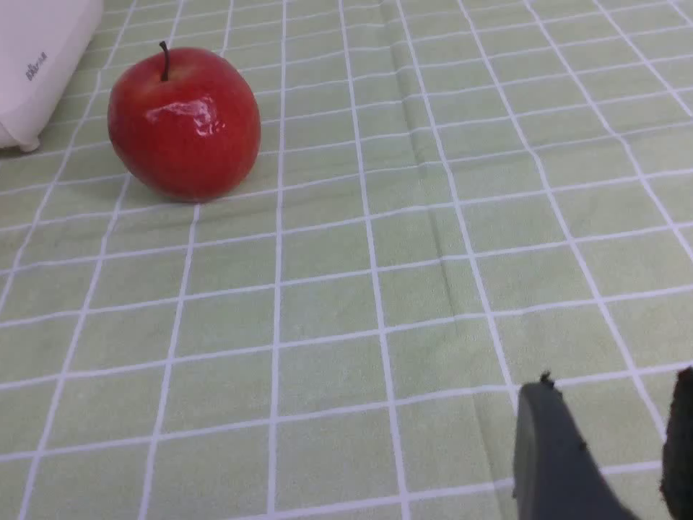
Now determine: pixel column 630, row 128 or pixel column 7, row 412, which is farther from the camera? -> pixel column 630, row 128
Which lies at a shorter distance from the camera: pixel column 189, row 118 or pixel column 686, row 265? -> pixel column 686, row 265
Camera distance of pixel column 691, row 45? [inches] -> 16.5
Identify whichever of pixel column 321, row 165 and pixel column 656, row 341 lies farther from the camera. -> pixel column 321, row 165
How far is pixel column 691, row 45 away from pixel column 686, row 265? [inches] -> 8.2
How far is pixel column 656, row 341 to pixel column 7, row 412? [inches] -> 10.7
